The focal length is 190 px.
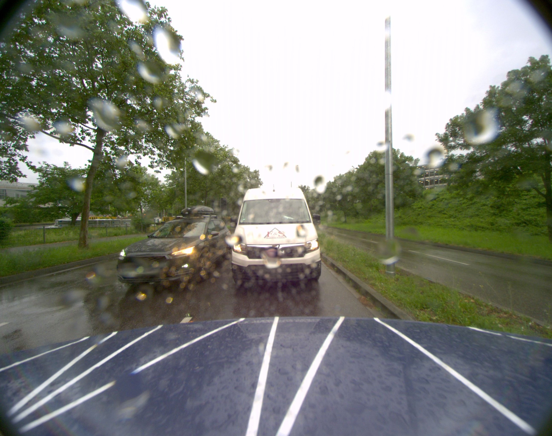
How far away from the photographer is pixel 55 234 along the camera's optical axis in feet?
56.4

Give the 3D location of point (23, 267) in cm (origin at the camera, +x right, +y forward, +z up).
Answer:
(-775, 594, -144)

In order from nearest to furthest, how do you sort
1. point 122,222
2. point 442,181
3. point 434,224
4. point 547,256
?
point 547,256 → point 442,181 → point 434,224 → point 122,222

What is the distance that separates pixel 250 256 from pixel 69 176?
3087 cm

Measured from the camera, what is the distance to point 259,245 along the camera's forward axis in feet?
12.8

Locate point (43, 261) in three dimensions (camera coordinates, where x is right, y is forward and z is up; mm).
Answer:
(-8178, 6795, -1463)

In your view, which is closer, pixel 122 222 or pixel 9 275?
pixel 9 275

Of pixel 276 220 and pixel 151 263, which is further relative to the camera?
pixel 276 220

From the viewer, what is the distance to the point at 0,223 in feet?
40.8

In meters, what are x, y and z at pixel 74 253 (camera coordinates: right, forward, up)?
(-9.28, 8.90, -1.50)

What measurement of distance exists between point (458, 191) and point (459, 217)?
10489mm

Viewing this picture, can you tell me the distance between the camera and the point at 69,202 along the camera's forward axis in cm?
2571

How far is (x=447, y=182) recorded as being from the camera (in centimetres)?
1203

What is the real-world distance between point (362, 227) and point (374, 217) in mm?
11840

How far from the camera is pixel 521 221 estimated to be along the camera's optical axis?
553 inches

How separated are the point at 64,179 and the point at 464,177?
1465 inches

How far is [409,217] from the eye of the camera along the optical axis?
28.0 metres

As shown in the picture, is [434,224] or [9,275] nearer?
[9,275]

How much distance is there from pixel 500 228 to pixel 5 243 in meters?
35.1

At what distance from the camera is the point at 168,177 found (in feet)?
73.6

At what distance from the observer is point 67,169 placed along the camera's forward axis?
908 inches

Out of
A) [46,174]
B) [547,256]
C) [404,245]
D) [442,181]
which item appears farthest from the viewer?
[46,174]

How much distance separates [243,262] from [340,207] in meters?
35.5
